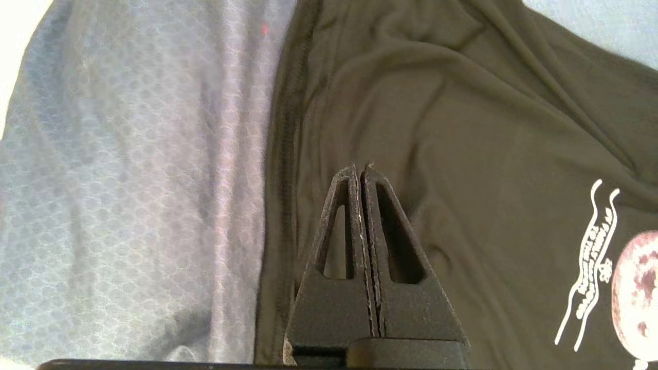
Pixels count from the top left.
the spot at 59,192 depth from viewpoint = 18.1 centimeters
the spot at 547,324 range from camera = 28.9 centimeters
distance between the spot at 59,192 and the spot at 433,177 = 22.9 centimeters
